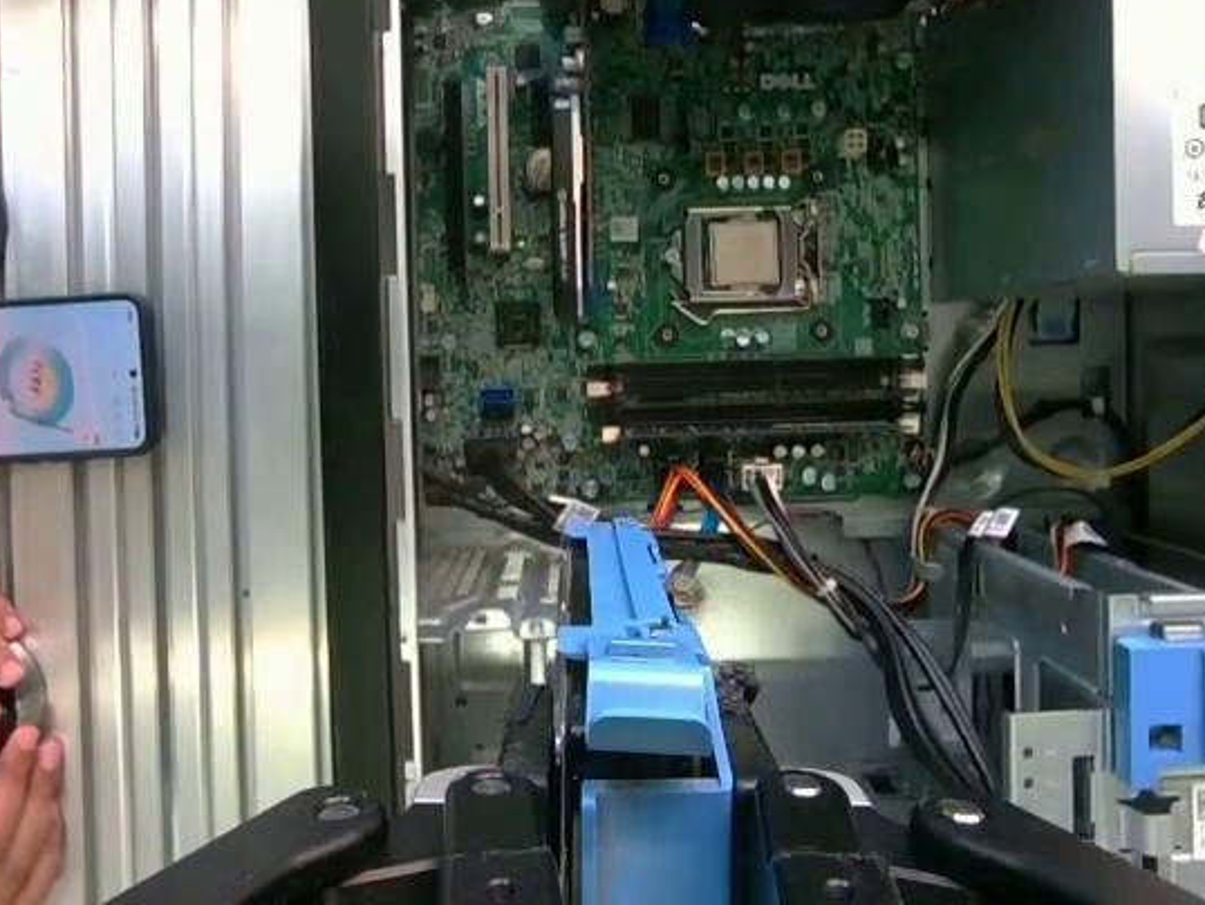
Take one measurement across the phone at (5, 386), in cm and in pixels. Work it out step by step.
Real size ≈ 7.9 cm
Edge pixels: (2, 300), (9, 461)
Apparent size = √((9 − 2)² + (461 − 300)²) = 161 px
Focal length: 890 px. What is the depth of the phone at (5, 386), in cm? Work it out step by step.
Distance = focal length × real size / apparent size = 890 × 7.9 / 161 = 43.7 cm
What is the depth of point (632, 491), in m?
0.43
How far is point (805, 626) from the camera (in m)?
0.45
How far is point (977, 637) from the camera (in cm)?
43.8
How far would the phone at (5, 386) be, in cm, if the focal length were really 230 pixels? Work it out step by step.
Distance = focal length × real size / apparent size = 230 × 7.9 / 161 = 11.3 cm
